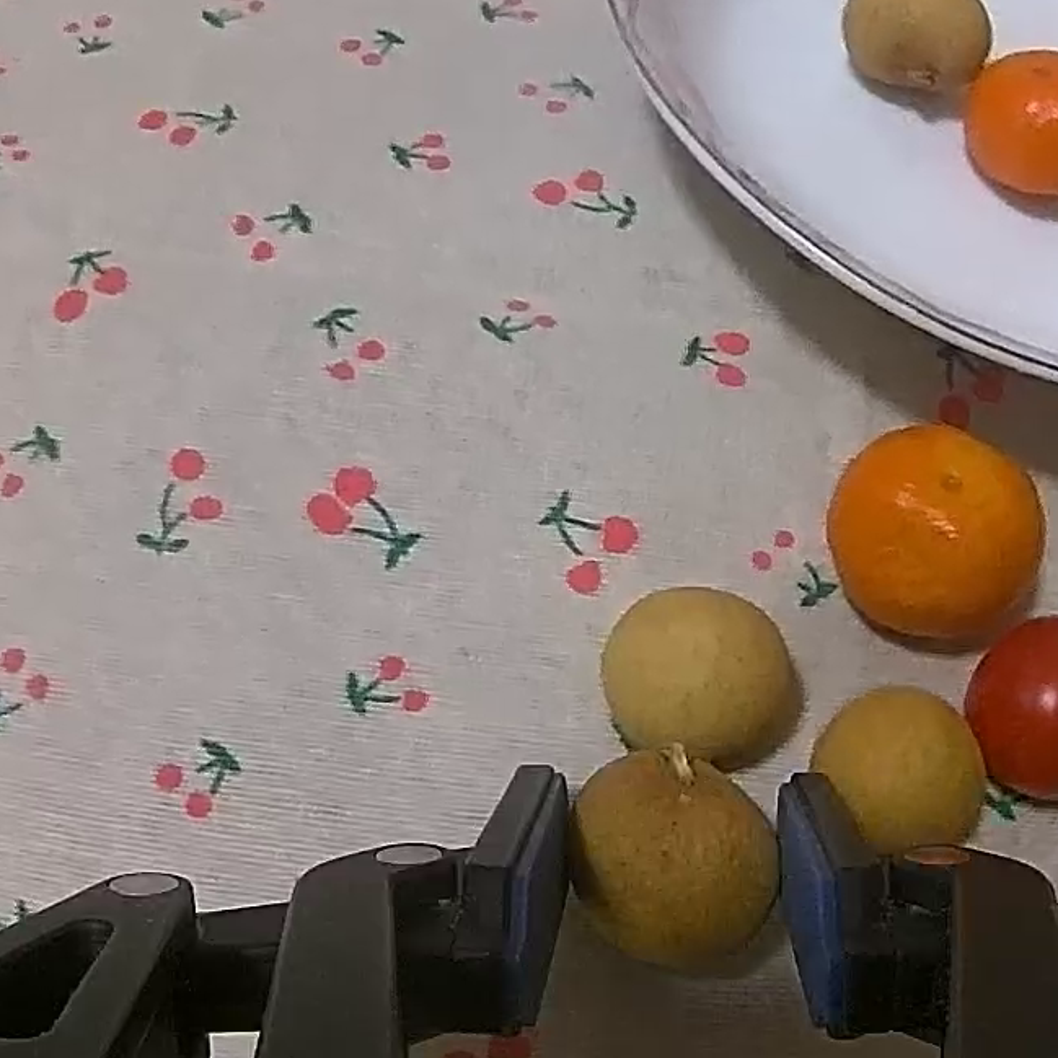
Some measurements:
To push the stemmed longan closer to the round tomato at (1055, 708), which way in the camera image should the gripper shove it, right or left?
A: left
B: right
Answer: B
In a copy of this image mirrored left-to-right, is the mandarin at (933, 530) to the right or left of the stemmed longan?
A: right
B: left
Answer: B
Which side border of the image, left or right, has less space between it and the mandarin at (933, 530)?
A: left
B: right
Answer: B
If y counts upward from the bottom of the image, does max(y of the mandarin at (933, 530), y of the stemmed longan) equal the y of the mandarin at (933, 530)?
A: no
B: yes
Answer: B
